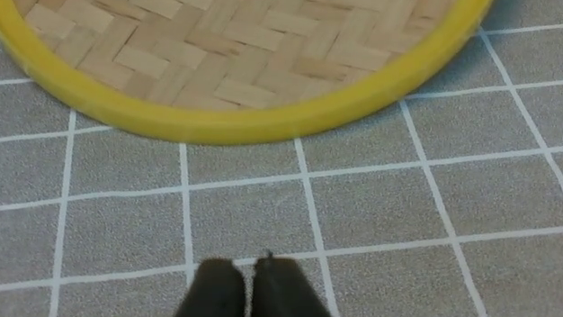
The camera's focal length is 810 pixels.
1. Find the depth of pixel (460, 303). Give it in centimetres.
27.6 cm
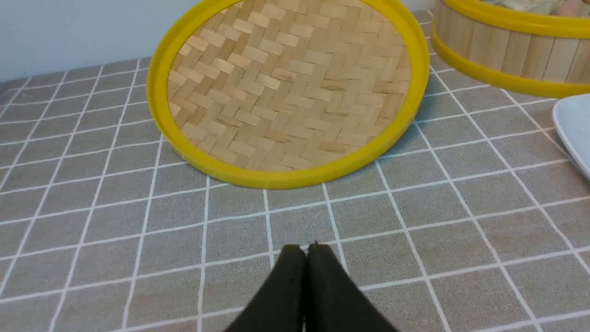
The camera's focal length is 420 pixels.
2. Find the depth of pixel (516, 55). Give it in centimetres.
37.2 cm
